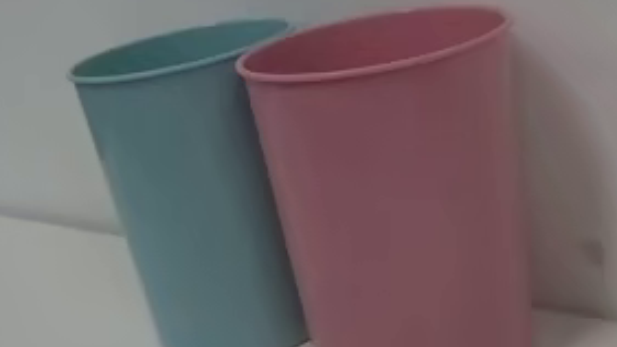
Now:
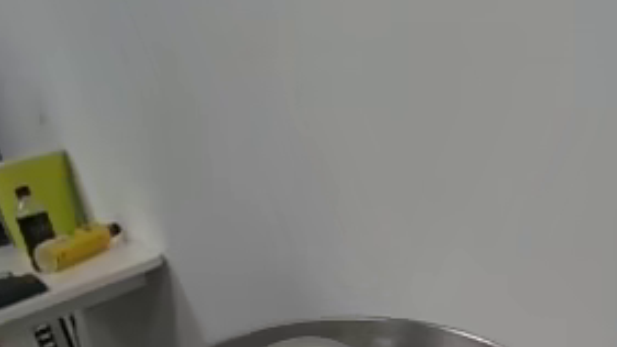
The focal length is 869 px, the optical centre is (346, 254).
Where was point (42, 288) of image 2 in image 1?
out of view
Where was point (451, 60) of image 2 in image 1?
out of view
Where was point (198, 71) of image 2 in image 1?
out of view
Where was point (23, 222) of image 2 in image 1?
out of view
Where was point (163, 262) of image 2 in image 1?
out of view
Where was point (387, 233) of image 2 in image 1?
out of view
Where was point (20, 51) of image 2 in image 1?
out of view
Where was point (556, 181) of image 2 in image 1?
out of view
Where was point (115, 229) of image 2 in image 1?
out of view
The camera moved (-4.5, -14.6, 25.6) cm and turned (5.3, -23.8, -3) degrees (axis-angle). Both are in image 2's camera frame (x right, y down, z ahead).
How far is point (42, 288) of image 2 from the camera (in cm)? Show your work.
In image 1: out of view, so can't triangulate
Depth ~ 158.9 cm
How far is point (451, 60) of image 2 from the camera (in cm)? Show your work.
In image 1: out of view, so can't triangulate
Depth ~ 67.4 cm
